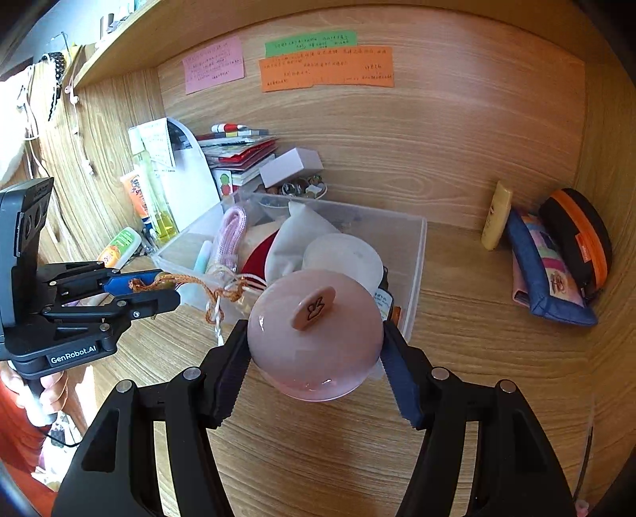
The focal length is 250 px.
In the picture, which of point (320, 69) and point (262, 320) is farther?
point (320, 69)

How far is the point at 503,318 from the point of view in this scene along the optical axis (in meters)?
0.214

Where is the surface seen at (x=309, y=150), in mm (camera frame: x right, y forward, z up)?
(-8, 347, 174)

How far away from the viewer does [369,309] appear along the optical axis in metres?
0.099

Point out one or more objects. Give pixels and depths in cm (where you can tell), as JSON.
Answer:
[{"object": "yellow tube", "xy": [496, 214], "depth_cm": 26.9}, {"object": "clear plastic bin", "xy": [415, 254]}, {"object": "bunny tag", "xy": [315, 308], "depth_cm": 8.7}, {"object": "black-orange case", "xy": [580, 235]}, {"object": "blue pouch", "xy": [545, 271]}]

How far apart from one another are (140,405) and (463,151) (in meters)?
0.410

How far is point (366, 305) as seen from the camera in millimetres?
100

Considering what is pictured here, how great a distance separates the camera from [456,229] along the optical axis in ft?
1.155

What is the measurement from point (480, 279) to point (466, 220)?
0.124 m

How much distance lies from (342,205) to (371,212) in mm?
34

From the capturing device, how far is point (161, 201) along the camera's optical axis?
1.159ft

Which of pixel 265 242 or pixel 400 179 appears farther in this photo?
pixel 400 179

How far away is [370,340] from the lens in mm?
92

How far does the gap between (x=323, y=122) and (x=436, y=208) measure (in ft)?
0.730

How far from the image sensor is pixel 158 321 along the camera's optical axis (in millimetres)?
255

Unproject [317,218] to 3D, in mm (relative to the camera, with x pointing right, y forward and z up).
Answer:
(2, 223, 42)

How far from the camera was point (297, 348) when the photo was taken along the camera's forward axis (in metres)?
0.087

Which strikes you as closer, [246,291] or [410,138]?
[246,291]
